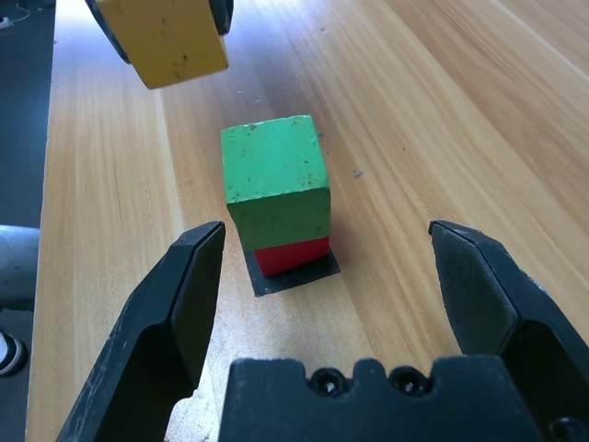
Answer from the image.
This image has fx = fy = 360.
<question>Compare the depth of the red block located at (292, 255) and the green block located at (277, 184). Which is farther?</question>
<answer>the red block</answer>
<question>Measure the green block located at (277, 184) to the red block located at (292, 255), straight line. (Unit: cm)</question>
<answer>about 6.1 cm</answer>
<question>From the surface at (548, 179), how far is the surface at (308, 219), in cm?</question>
<answer>about 16.5 cm</answer>
<question>the depth at the surface at (548, 179), in cm?</question>
<answer>about 21.4 cm</answer>
<question>How far into the scene is the surface at (218, 411), counting from the camera, in cm?</question>
<answer>about 16.5 cm</answer>
<question>I'd like the distance from the camera to the surface at (526, 200). (Unit: cm)</question>
<answer>about 20.9 cm</answer>
<question>Of the surface at (14, 67) and the surface at (354, 63), which one is farther from the camera?</question>
<answer>the surface at (14, 67)</answer>
<question>How far off is the surface at (83, 189) from the surface at (354, 63), in cm?</question>
<answer>about 22.2 cm</answer>
